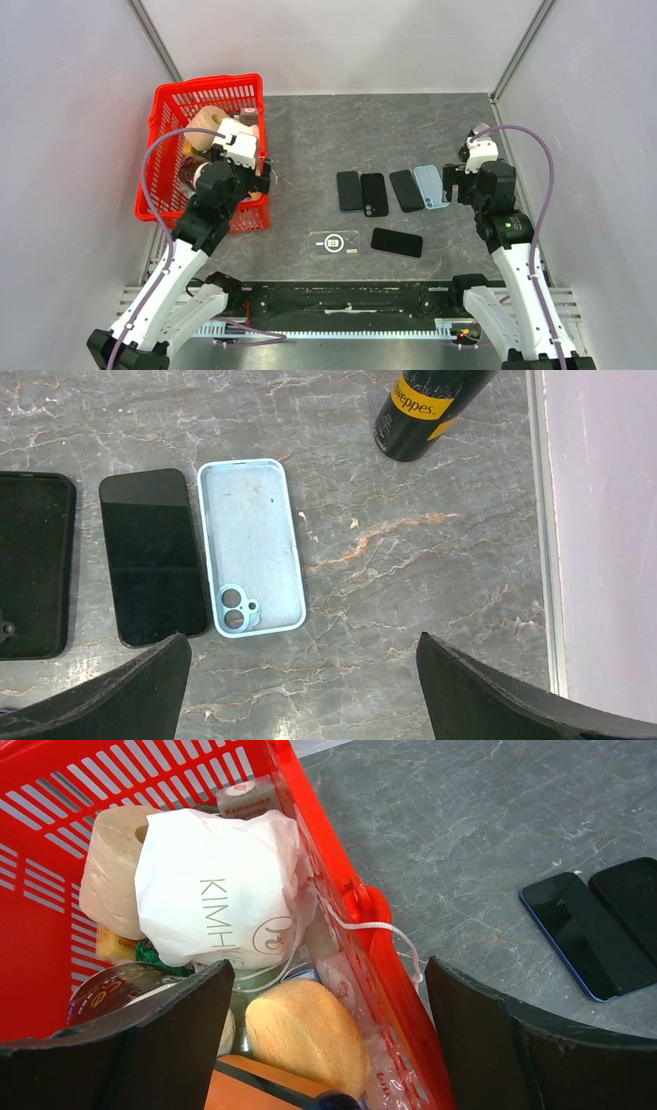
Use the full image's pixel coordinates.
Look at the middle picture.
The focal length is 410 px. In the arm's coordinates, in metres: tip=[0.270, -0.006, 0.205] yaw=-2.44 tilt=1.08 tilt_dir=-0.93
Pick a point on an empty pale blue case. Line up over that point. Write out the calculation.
Empty pale blue case: at (250, 544)
Spot straight below the gripper: (276, 663)
Gap right in the image ≈ -0.023 m
Gap up in the image ≈ 0.100 m
Image right, in the arm's axes = (cos(yaw), sin(yaw)) = (cos(-2.44), sin(-2.44)) = (-0.764, -0.645)
Image up, in the arm's axes = (-sin(yaw), cos(yaw)) = (0.645, -0.764)
Move = gap right × image right + gap up × image up = -0.023 × (-0.764, -0.645) + 0.100 × (0.645, -0.764) = (0.082, -0.062) m
Goal = tip + move = (0.270, -0.006) + (0.082, -0.062) = (0.352, -0.068) m
Distance to move = √(0.082² + (-0.062)²) = 0.103 m
Lined up to begin with (within 0.02 m)? 0.103 ≥ 0.02, so no
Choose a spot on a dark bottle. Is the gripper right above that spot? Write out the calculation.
Dark bottle: at (424, 403)
Spot straight below the gripper: (276, 663)
Gap right in the image ≈ 0.102 m
Gap up in the image ≈ 0.184 m
Image right, in the arm's axes = (cos(yaw), sin(yaw)) = (cos(-2.44), sin(-2.44)) = (-0.764, -0.645)
Image up, in the arm's axes = (-sin(yaw), cos(yaw)) = (0.645, -0.764)
Move = gap right × image right + gap up × image up = 0.102 × (-0.764, -0.645) + 0.184 × (0.645, -0.764) = (0.041, -0.206) m
Goal = tip + move = (0.270, -0.006) + (0.041, -0.206) = (0.311, -0.212) m
Distance to move = √(0.041² + (-0.206)²) = 0.210 m
Lined up (within 0.02 m)? 0.210 ≥ 0.02, so no
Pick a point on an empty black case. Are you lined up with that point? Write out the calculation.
Empty black case: at (15, 563)
Spot straight below the gripper: (276, 663)
Gap right in the image ≈ -0.209 m
Gap up in the image ≈ 0.078 m
Image right, in the arm's axes = (cos(yaw), sin(yaw)) = (cos(-2.44), sin(-2.44)) = (-0.764, -0.645)
Image up, in the arm's axes = (-sin(yaw), cos(yaw)) = (0.645, -0.764)
Move = gap right × image right + gap up × image up = -0.209 × (-0.764, -0.645) + 0.078 × (0.645, -0.764) = (0.210, 0.075) m
Goal = tip + move = (0.270, -0.006) + (0.210, 0.075) = (0.480, 0.069) m
Distance to move = √(0.210² + 0.075²) = 0.223 m
Lined up (within 0.02 m)? 0.223 ≥ 0.02, so no
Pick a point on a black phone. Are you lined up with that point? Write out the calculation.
Black phone: at (153, 556)
Spot straight below the gripper: (276, 663)
Gap right in the image ≈ -0.102 m
Gap up in the image ≈ 0.086 m
Image right, in the arm's axes = (cos(yaw), sin(yaw)) = (cos(-2.44), sin(-2.44)) = (-0.764, -0.645)
Image up, in the arm's axes = (-sin(yaw), cos(yaw)) = (0.645, -0.764)
Move = gap right × image right + gap up × image up = -0.102 × (-0.764, -0.645) + 0.086 × (0.645, -0.764) = (0.133, 0.000) m
Goal = tip + move = (0.270, -0.006) + (0.133, 0.000) = (0.403, -0.006) m
Distance to move = √(0.133² + 0.000²) = 0.133 m
Lined up (within 0.02 m)? 0.133 ≥ 0.02, so no
